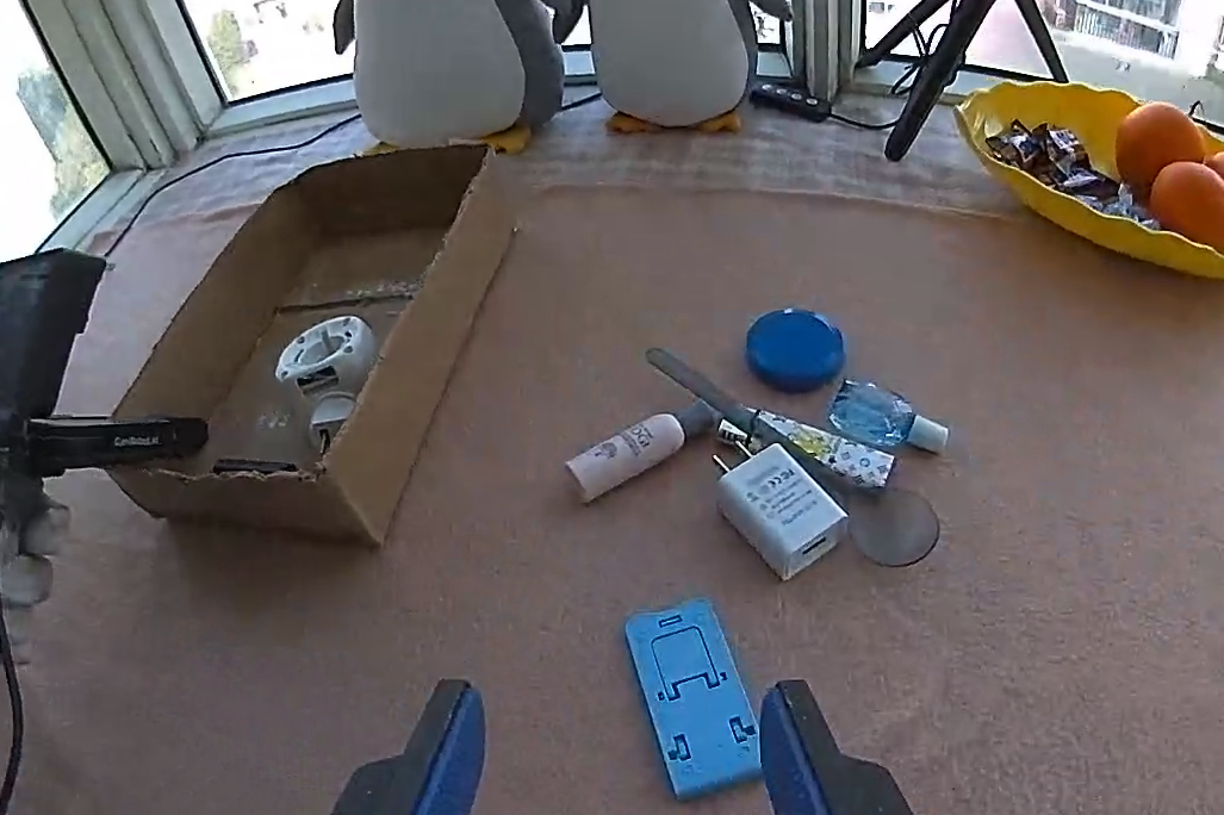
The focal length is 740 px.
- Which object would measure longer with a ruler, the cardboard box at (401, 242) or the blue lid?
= cardboard box
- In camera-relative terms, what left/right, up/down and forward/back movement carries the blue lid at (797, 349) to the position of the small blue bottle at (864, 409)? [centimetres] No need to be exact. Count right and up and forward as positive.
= 3, -3, -2
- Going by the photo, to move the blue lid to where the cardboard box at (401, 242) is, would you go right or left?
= left
